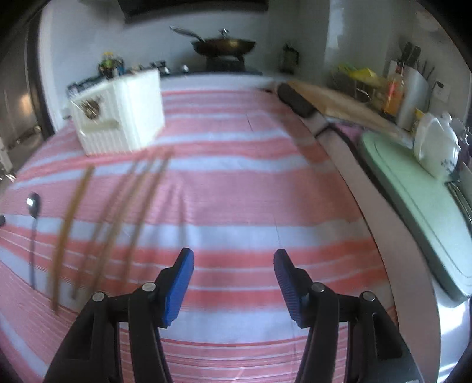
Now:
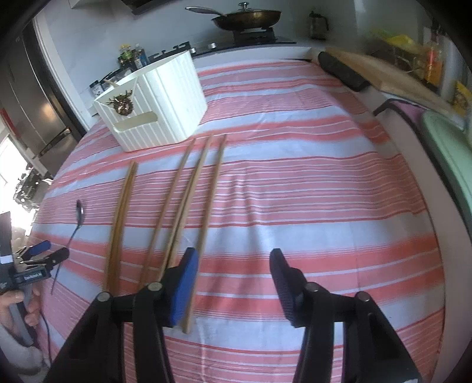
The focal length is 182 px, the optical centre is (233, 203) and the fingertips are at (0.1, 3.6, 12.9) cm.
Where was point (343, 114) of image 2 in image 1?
[285, 137]
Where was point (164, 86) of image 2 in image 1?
[130, 99]
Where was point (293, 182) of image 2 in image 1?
[226, 190]
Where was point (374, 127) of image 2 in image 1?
[315, 148]
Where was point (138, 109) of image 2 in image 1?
[104, 116]
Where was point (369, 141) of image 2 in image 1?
[306, 160]
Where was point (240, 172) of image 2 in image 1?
[180, 180]
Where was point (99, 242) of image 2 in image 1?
[50, 233]
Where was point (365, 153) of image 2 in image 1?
[300, 169]
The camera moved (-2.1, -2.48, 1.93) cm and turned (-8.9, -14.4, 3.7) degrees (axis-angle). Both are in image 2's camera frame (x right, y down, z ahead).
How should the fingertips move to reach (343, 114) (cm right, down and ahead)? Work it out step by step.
In image 1: (285, 137)
Lens distortion: too large to triangulate
Depth by eye ≈ 21.0 cm
Right of the camera ≈ 16.5 cm
Down from the camera ≈ -13.2 cm
From the fingertips = (right, down, depth) - fingertips = (16.5, -13.2, 21.0) - (0.1, 3.6, 12.9) = (16.4, -16.8, 8.1) cm
Would closing now pinch that exact spot? no
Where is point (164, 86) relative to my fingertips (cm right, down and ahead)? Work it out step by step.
In image 1: (130, 99)
Lens distortion: too large to triangulate
Depth by eye ≈ 18.7 cm
Right of the camera ≈ -8.9 cm
Down from the camera ≈ -15.1 cm
From the fingertips = (right, down, depth) - fingertips = (-8.9, -15.1, 18.7) - (0.1, 3.6, 12.9) = (-9.0, -18.7, 5.8) cm
Would closing now pinch that exact spot? no
